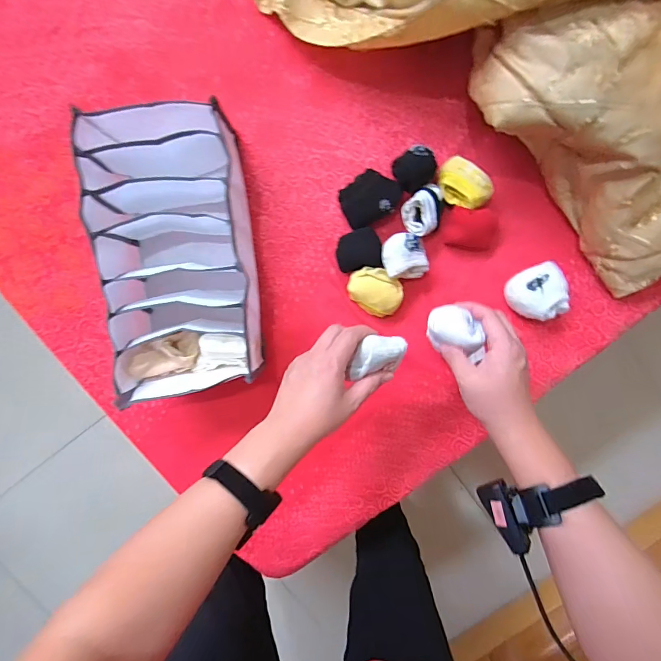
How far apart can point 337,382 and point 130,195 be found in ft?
1.207

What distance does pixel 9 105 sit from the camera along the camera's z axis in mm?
572

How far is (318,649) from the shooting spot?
1184 mm

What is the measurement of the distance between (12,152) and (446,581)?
1.385m

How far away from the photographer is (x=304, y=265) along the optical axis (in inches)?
24.27

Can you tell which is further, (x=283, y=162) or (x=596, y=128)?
(x=283, y=162)

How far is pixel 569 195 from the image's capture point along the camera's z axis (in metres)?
0.579

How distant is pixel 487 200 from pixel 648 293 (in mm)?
300

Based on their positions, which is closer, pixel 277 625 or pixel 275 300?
pixel 275 300

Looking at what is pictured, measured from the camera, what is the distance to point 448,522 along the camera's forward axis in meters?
1.186

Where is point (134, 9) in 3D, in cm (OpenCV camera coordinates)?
(-28.0, -45.9, 57.4)

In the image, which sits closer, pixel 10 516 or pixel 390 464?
pixel 390 464

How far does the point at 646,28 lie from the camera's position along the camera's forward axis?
423 millimetres

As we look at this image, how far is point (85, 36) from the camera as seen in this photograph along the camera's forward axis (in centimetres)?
57.6

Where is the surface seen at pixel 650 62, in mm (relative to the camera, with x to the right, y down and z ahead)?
(346, -290, 435)

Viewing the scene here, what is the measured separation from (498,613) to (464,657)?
149 millimetres

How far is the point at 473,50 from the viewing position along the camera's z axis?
0.567 metres

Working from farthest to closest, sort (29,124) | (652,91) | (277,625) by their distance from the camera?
(277,625) → (29,124) → (652,91)

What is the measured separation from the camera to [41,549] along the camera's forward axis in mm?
1224

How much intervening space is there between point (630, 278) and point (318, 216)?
461mm

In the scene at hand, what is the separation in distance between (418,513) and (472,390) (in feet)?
3.049

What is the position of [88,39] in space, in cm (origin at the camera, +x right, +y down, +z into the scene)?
(-34.6, -41.7, 57.6)

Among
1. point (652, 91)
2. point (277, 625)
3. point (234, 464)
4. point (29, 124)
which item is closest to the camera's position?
point (234, 464)
